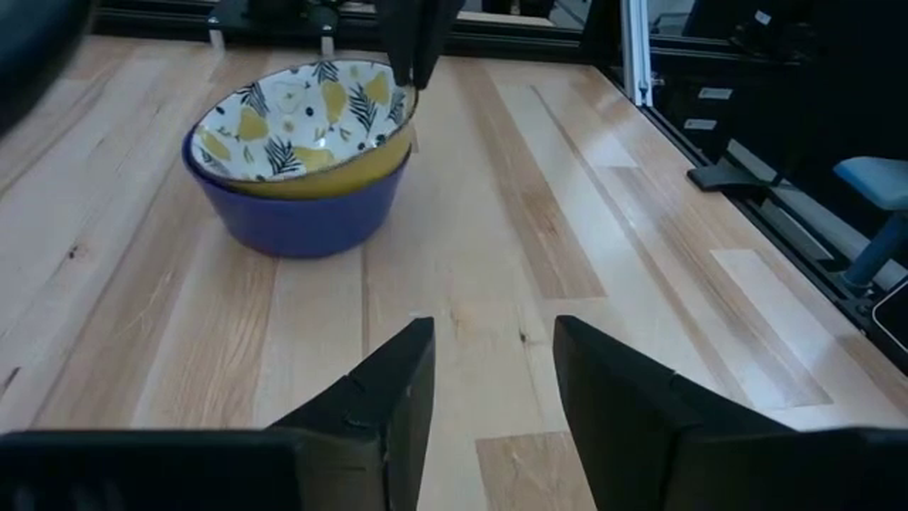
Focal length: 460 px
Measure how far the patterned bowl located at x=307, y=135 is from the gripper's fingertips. 22 cm
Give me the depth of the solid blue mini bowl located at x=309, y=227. 23 cm
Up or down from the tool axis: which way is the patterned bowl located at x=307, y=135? Up
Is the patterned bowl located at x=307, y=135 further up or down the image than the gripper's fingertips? Up
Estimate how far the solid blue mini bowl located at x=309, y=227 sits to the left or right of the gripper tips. Left 8 cm
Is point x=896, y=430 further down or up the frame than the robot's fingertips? Down
